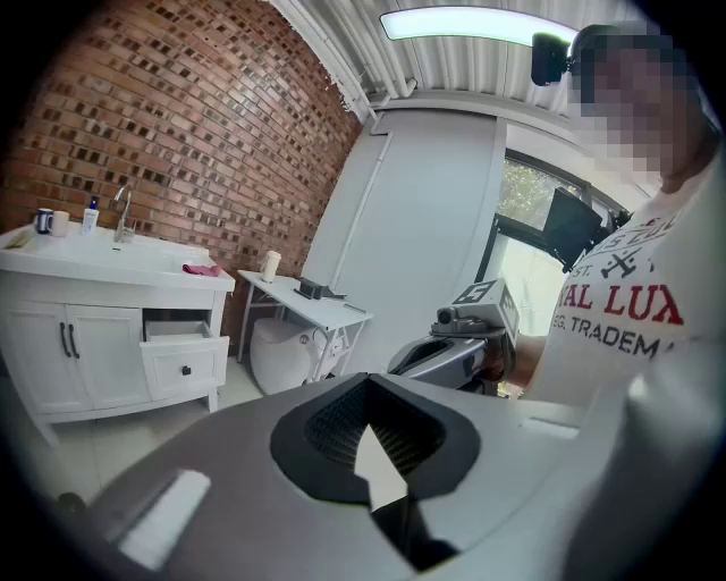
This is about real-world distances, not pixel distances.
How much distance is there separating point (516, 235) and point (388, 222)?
1.207 m

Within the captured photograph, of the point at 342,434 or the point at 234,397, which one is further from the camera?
the point at 234,397

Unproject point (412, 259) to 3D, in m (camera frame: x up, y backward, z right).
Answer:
(0.208, -1.243, 0.353)

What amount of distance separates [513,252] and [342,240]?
1.589 metres

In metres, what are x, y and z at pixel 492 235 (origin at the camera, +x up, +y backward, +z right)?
(0.447, -1.244, 1.103)

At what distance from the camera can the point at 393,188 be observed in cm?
135.0

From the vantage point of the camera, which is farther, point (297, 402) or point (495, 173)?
point (495, 173)

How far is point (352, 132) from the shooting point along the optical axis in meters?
1.466

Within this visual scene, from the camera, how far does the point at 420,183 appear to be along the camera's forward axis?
1.259 meters

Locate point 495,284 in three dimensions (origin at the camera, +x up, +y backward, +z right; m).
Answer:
(0.004, -0.183, 0.162)

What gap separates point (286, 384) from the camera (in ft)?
2.993

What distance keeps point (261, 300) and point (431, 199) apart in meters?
1.586

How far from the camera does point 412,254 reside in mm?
1246

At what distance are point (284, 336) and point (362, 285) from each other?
70.6 centimetres

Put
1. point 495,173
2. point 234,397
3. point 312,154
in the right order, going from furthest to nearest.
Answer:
point 312,154, point 495,173, point 234,397

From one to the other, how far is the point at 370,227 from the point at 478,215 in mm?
852

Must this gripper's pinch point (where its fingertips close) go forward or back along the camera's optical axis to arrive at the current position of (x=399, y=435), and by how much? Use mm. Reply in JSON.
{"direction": "back", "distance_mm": 40}

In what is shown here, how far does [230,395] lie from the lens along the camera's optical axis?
830 mm

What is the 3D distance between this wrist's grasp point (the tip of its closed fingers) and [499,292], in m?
0.159

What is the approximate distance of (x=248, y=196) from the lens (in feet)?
3.148

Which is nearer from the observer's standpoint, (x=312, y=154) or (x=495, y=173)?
(x=495, y=173)

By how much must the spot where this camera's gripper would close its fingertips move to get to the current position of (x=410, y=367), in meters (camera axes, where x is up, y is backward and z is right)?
(-0.020, -0.035, 0.033)

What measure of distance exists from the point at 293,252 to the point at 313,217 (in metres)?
0.398

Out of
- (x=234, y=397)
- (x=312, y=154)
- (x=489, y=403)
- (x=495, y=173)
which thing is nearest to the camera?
(x=489, y=403)

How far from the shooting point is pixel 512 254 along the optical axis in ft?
4.146

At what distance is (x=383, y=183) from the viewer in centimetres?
139.1

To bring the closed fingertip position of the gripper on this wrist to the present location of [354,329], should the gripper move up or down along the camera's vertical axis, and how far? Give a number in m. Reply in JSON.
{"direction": "down", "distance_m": 0.254}
